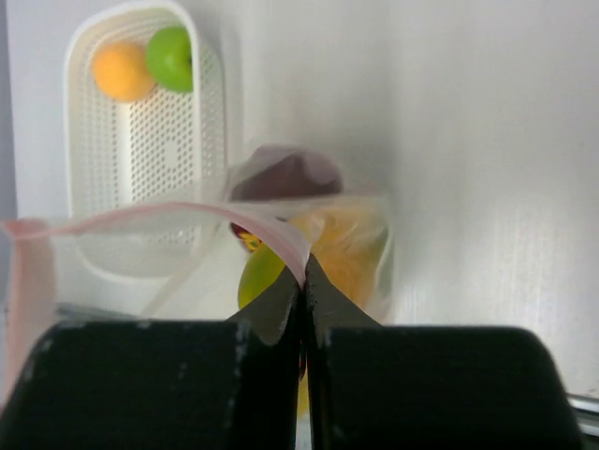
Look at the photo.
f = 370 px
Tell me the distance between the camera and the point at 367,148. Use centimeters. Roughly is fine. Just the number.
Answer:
44
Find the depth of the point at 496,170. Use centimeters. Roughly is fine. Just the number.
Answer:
39
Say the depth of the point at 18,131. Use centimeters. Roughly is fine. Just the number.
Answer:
72
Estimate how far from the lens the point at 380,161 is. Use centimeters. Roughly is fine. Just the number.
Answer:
44
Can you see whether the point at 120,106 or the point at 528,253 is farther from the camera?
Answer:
point at 120,106
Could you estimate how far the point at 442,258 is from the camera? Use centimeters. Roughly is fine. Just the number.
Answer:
41
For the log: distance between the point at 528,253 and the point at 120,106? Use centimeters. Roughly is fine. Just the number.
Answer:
61
